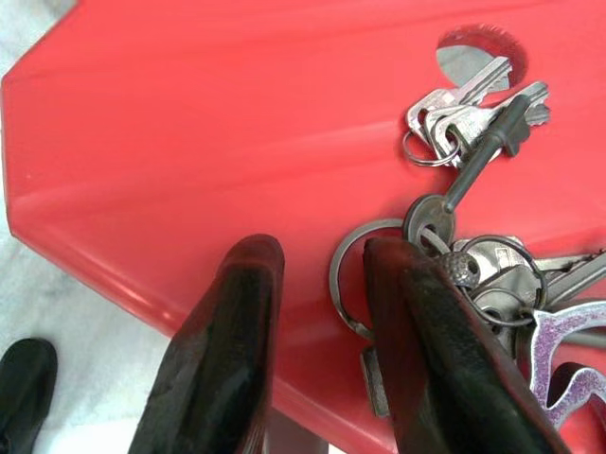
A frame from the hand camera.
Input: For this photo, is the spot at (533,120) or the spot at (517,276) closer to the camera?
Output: the spot at (517,276)
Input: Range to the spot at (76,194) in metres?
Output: 0.112 meters
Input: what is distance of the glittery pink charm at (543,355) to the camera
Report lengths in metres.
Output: 0.093 meters
